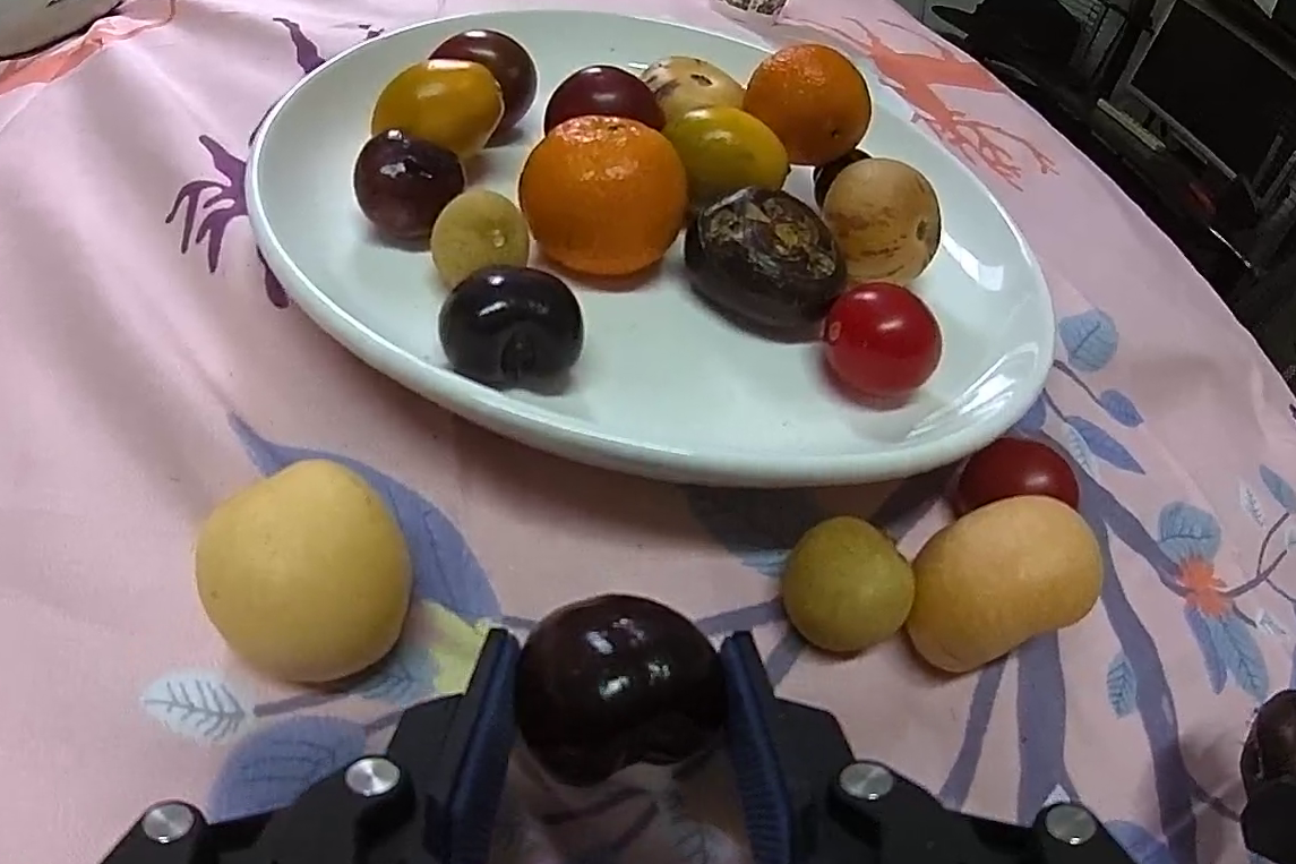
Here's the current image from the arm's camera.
Would a gripper moving from the dark purple plum at column 619, row 689 to the red tomato at column 1018, row 477 need to go leftward in the frame? no
Hauling the small yellow-green fruit at column 847, row 581 over to the yellow pear at column 301, row 569, which side of the small yellow-green fruit at column 847, row 581 is the trailing side, left or right? right
If a tool sweeps the dark purple plum at column 619, row 689 rightward in the camera image, does the dark purple plum at column 619, row 689 get closer to the red tomato at column 1018, row 477? yes
If someone accidentally deleted half the image and the yellow pear at column 301, row 569 vanished, which half went, right or left? left
